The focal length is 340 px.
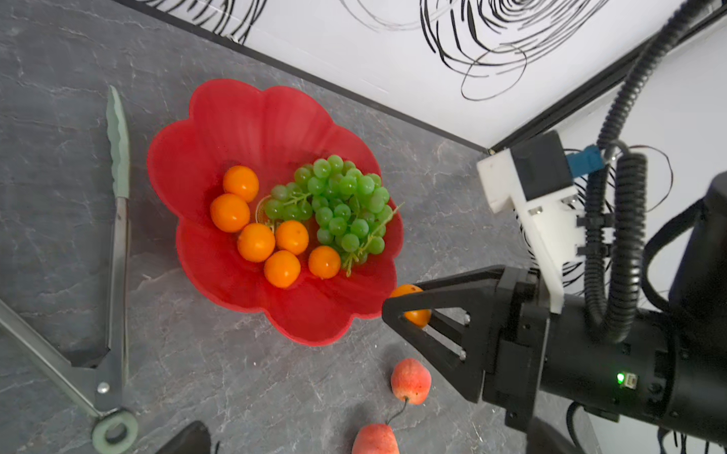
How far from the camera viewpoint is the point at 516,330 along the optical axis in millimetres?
181

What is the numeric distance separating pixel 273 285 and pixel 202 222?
80mm

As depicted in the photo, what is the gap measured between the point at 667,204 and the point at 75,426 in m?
0.837

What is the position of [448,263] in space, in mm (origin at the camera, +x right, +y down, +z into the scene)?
(131, 54, 518)

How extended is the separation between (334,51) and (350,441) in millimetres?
472

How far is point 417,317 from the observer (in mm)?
235

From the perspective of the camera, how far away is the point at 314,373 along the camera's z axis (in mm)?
317

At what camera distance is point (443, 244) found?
532 mm

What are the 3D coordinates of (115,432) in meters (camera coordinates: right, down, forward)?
(-0.161, 0.125, 0.218)

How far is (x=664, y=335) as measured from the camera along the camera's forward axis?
0.552ft

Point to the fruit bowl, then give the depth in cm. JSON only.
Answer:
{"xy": [256, 118], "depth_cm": 35.4}

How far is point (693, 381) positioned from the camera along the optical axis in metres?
0.155

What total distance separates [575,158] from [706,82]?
639mm

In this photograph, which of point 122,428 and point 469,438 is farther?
point 469,438

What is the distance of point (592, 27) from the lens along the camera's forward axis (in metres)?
0.574

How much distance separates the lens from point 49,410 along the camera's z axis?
206 mm

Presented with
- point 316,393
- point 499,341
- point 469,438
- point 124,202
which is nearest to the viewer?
point 499,341

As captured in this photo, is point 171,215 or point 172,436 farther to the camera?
point 171,215
